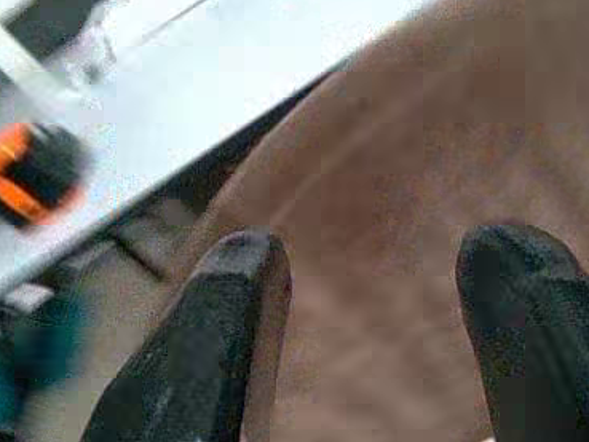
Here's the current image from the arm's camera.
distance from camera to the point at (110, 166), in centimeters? 76
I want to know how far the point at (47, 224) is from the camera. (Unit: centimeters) 75
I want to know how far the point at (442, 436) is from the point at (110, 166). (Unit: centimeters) 48
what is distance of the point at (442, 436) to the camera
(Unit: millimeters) 484
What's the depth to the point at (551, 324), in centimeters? 7
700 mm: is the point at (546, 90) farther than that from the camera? No
